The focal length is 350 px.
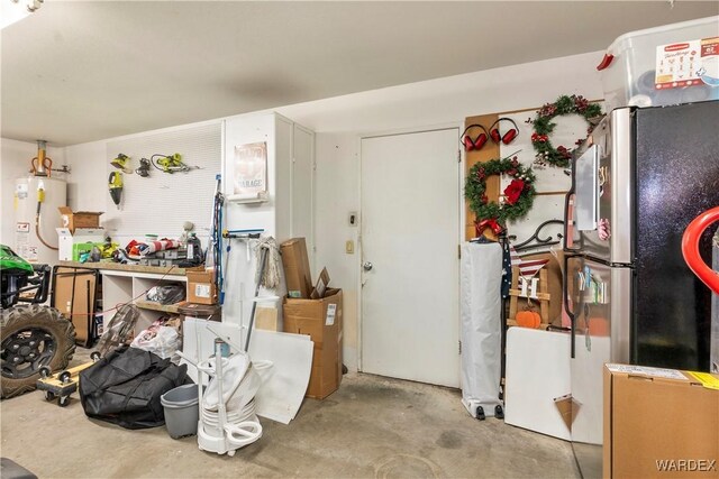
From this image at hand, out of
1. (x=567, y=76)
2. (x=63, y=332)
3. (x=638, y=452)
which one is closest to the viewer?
(x=638, y=452)

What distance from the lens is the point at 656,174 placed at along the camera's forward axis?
1276 mm

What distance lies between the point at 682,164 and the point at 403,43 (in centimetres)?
183

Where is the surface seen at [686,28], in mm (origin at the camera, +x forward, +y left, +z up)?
(1310, -1232, 795)

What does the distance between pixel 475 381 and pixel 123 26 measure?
3.39m

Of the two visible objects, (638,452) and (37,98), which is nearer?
(638,452)

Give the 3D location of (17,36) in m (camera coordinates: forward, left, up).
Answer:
(2.31, 2.27, 1.35)

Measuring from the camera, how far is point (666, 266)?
1267 millimetres

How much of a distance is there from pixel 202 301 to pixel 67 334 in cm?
127

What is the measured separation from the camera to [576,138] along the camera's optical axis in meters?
2.59

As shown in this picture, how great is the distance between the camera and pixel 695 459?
1021 mm

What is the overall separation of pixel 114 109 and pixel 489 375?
4475 millimetres

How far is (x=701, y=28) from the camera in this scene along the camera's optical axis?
4.25 ft

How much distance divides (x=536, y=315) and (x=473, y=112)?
1.70 meters

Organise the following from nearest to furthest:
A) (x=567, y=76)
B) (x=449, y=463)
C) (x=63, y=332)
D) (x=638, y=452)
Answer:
1. (x=638, y=452)
2. (x=449, y=463)
3. (x=567, y=76)
4. (x=63, y=332)

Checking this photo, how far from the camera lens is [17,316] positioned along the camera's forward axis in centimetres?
287

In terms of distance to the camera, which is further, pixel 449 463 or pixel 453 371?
pixel 453 371

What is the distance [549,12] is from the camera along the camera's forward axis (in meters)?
2.11

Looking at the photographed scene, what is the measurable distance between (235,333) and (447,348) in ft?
5.99

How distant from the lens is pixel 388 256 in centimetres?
324

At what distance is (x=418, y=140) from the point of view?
3107 millimetres

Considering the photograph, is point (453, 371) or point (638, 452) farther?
point (453, 371)

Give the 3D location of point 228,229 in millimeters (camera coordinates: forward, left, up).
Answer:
(3152, 1185, 92)
